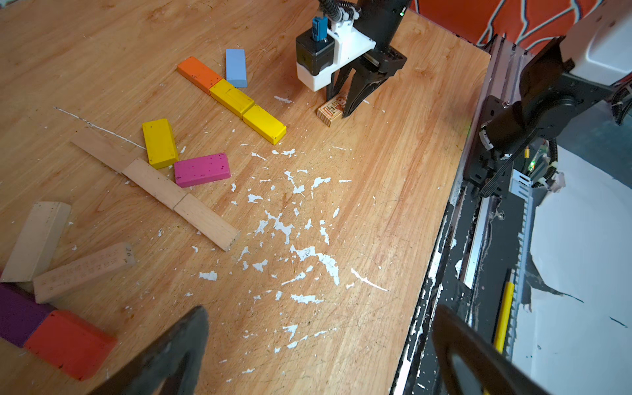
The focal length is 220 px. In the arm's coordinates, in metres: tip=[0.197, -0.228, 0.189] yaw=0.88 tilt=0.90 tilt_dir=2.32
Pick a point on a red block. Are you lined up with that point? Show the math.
Red block: at (66, 342)
Where the gripper would land, going straight down: (296, 304)
Offset right in the picture: about -0.204 m
Offset up in the picture: about -0.026 m
Picture right, in the arm's axes = (cos(yaw), sin(yaw)) = (cos(0.88), sin(0.88)) = (0.637, 0.771)
Picture up, in the arm's axes = (-sin(yaw), cos(yaw)) = (-0.771, 0.637)
Move = offset right * picture right + offset up * picture up = -0.204 * (0.637, 0.771) + (-0.026) * (-0.771, 0.637) = (-0.110, -0.174) m
Target = tip + move = (0.197, -0.228) + (-0.110, -0.174) = (0.087, -0.402) m
Length of the move = sqrt((-0.110)^2 + (-0.174)^2) = 0.206 m
Lined up (within 0.02 m)? 0.206 >= 0.02, so no
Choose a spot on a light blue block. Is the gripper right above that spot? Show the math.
Light blue block: at (235, 55)
Where the gripper would land, going straight down: (296, 304)
Offset right in the picture: about -0.110 m
Offset up in the picture: about 0.335 m
Picture right, in the arm's axes = (cos(yaw), sin(yaw)) = (cos(0.88), sin(0.88)) = (0.637, 0.771)
Picture up, in the arm's axes = (-sin(yaw), cos(yaw)) = (-0.771, 0.637)
Move = offset right * picture right + offset up * picture up = -0.110 * (0.637, 0.771) + 0.335 * (-0.771, 0.637) = (-0.328, 0.129) m
Target = tip + move = (0.197, -0.228) + (-0.328, 0.129) = (-0.131, -0.099) m
Length of the move = sqrt((-0.328)^2 + 0.129^2) = 0.352 m
Lined up (within 0.02 m)? 0.352 >= 0.02, so no
